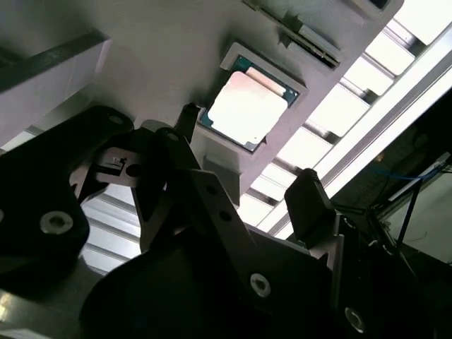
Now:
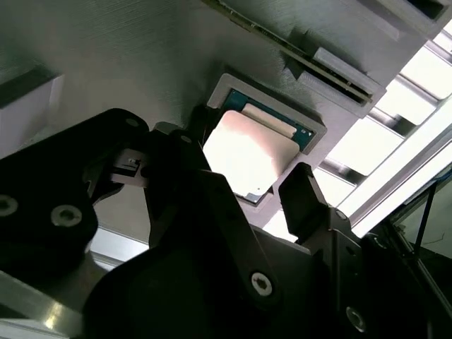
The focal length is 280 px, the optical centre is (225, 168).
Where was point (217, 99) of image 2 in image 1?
[228, 62]
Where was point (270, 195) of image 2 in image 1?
[264, 144]
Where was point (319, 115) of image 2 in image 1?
[303, 79]
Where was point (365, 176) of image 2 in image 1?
[340, 137]
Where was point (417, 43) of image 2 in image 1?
[376, 29]
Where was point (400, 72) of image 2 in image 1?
[365, 51]
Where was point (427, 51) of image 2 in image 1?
[386, 36]
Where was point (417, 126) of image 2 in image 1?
[379, 96]
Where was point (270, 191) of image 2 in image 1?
[264, 141]
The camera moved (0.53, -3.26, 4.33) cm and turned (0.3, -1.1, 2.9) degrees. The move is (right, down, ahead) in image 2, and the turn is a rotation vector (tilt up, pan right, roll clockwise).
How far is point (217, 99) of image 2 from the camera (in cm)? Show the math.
In image 1: (228, 62)
Lens distortion: small
With the camera's turn undone = (228, 62) rotated by (-0.3, 1.1, -2.9) degrees = (228, 63)
Disparity in y = 63 - 99 = -36 px
Pixels from centre = 63 - 168 = -105 px
Depth = (focal length * move down - pixels from centre * move ahead) / disparity = (280 * (-3.26) - (-105) * 4.33) / (-36) = (-912.8 - (-454.65)) / (-36) = -458.15 / (-36) = 12.7 cm
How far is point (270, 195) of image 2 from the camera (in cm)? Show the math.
In image 1: (264, 144)
Lens distortion: small
With the camera's turn undone = (264, 144) rotated by (-0.3, 1.1, -2.9) degrees = (268, 143)
Disparity in y = 143 - 195 = -52 px
Pixels from centre = 143 - 168 = -25 px
Depth = (focal length * move down - pixels from centre * move ahead) / disparity = (280 * (-3.26) - (-25) * 4.33) / (-52) = (-912.8 - (-108.25)) / (-52) = -804.55 / (-52) = 15.5 cm
